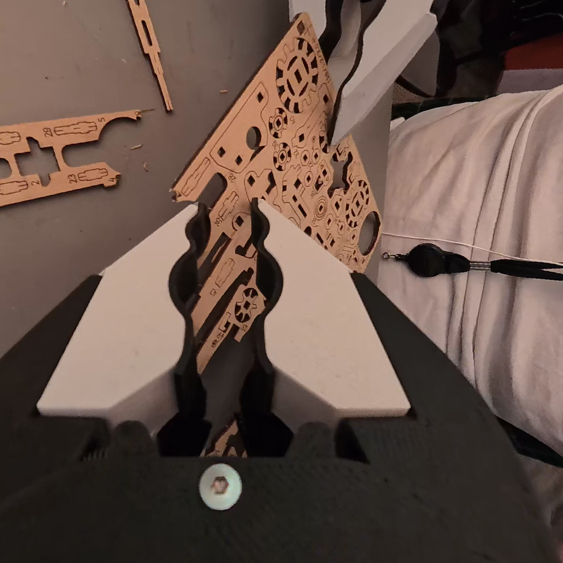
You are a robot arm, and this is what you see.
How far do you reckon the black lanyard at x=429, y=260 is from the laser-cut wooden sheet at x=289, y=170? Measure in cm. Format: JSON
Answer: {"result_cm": 23.0}
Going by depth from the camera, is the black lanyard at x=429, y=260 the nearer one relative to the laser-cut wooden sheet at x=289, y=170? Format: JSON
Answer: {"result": false}
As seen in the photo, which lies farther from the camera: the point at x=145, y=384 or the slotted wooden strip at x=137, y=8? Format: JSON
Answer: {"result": "slotted wooden strip at x=137, y=8"}
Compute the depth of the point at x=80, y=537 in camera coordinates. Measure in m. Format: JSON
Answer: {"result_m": 0.047}
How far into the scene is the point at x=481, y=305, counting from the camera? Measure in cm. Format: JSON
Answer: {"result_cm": 35.5}
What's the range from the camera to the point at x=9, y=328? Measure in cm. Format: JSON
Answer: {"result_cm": 12.9}
